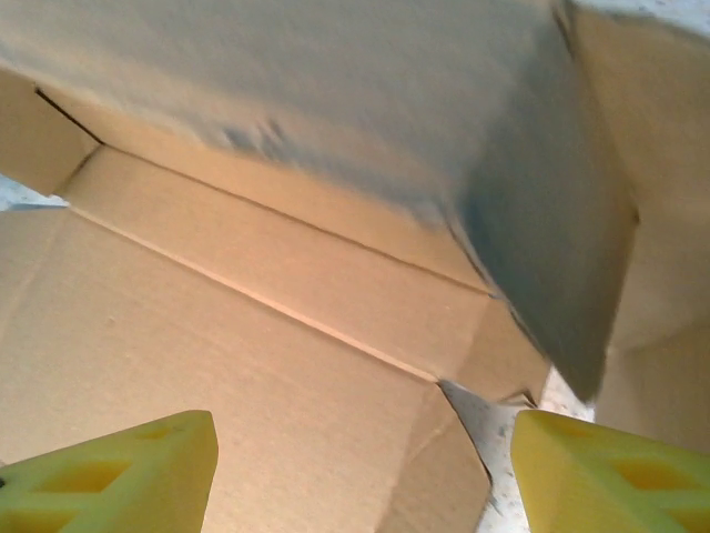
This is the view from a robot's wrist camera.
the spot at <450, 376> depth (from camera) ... 211 millimeters
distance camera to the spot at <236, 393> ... 236 millimeters
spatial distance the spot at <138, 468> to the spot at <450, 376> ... 166 millimeters
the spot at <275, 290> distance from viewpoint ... 242 millimeters
